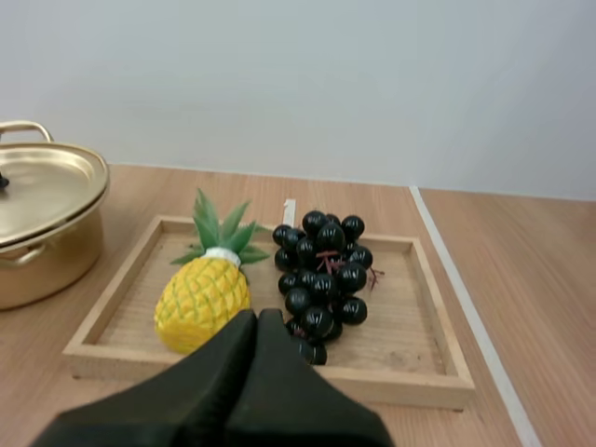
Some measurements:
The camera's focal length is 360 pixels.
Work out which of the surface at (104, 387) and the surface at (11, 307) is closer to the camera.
the surface at (104, 387)
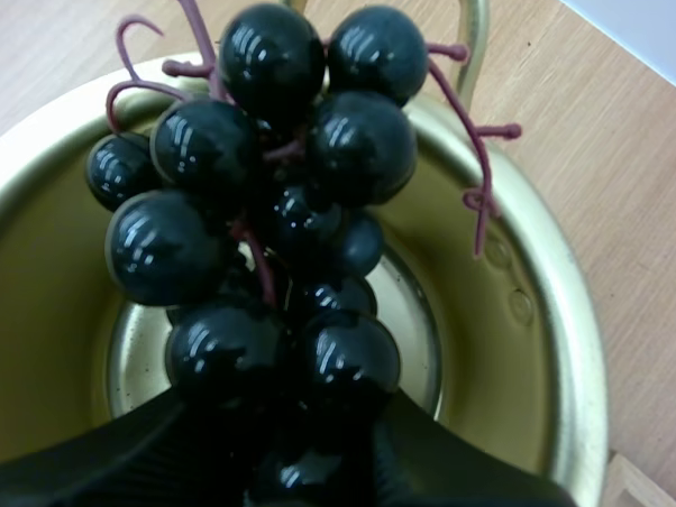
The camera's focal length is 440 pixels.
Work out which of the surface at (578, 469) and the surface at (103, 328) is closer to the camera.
the surface at (578, 469)
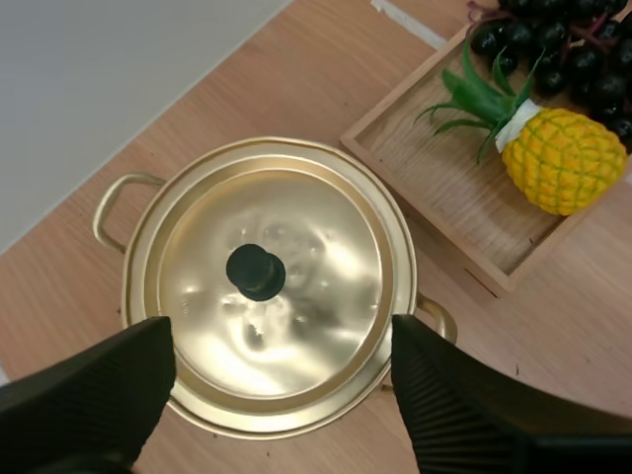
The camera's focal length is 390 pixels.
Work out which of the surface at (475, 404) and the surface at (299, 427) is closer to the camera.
the surface at (475, 404)
